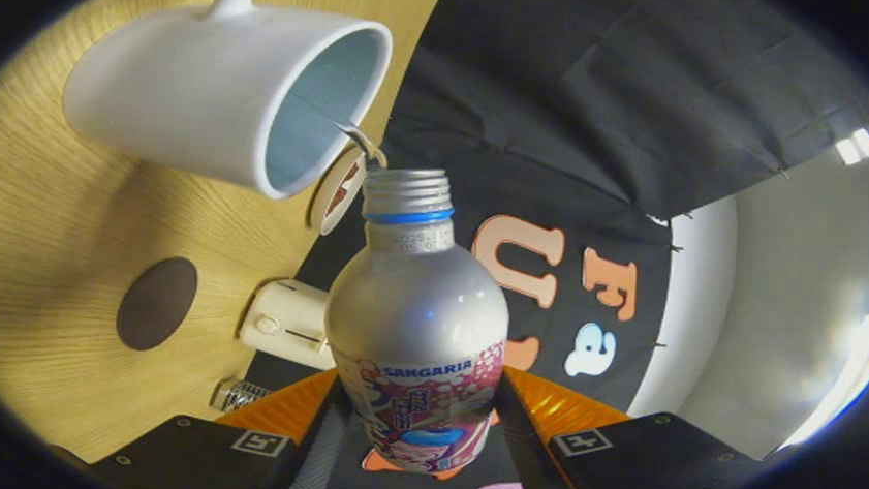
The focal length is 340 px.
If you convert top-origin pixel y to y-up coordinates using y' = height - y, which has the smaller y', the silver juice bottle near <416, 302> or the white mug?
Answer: the silver juice bottle
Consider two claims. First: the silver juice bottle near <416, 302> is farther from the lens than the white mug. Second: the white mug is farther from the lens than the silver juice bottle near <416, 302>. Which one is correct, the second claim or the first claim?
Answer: the first claim
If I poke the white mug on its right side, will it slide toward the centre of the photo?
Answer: no
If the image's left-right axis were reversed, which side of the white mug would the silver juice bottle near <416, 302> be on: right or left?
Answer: left
